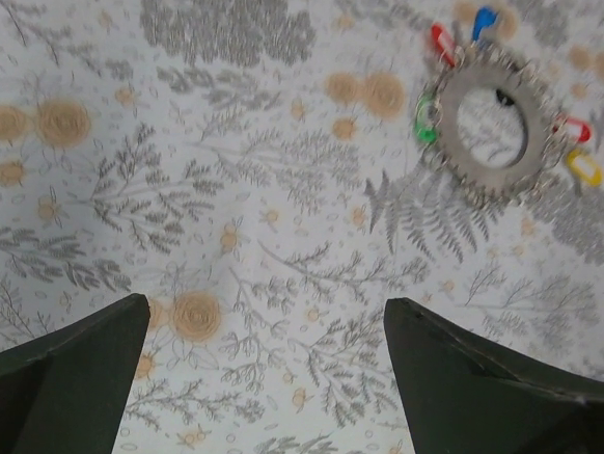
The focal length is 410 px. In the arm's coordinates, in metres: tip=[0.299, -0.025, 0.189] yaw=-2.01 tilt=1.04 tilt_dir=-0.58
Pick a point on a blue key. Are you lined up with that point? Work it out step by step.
Blue key: pixel (487, 16)
Spot straight below the gripper: (214, 310)
Offset right in the image ~ 0.270 m
Offset up in the image ~ 0.303 m
Image right, in the arm's axes = (cos(yaw), sin(yaw)) = (cos(-2.01), sin(-2.01)) = (-0.425, -0.905)
Image up, in the arm's axes = (-sin(yaw), cos(yaw)) = (0.905, -0.425)
Move = offset right * image right + offset up * image up = 0.270 * (-0.425, -0.905) + 0.303 * (0.905, -0.425) = (0.159, -0.373) m
Target = tip + move = (0.299, -0.025) + (0.159, -0.373) = (0.458, -0.398) m
Length of the move = sqrt(0.159**2 + (-0.373)**2) = 0.405 m
Lined up (within 0.02 m)? 0.405 >= 0.02, so no
